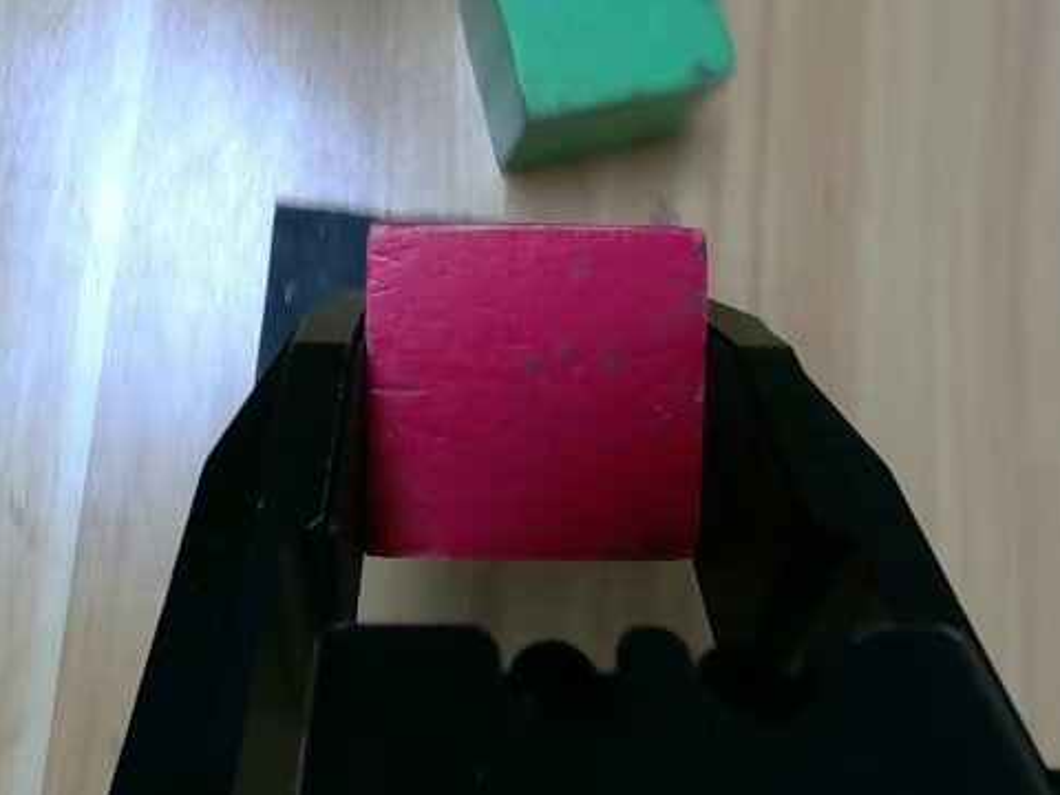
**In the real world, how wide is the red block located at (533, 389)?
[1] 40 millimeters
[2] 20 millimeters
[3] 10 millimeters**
1

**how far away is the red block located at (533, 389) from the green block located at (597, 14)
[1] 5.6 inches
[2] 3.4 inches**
2

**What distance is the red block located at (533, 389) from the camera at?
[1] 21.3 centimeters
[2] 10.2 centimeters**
2

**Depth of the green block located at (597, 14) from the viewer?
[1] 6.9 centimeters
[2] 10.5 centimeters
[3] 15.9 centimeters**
3

